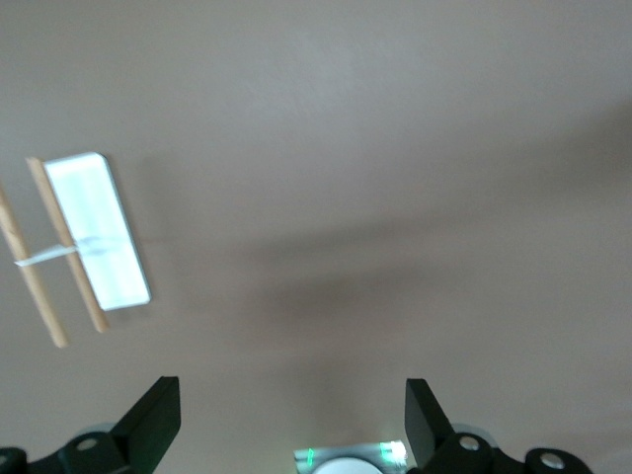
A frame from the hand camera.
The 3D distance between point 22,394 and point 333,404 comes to 56 centimeters.
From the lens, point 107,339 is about 65 centimeters away.
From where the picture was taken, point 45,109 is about 55 centimeters away.
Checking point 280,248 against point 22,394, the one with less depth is point 280,248.
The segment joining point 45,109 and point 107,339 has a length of 37 centimeters.
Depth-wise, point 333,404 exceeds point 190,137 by 11 centimeters.
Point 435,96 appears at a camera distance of 53 centimeters.
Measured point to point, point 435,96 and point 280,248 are 31 centimeters apart.
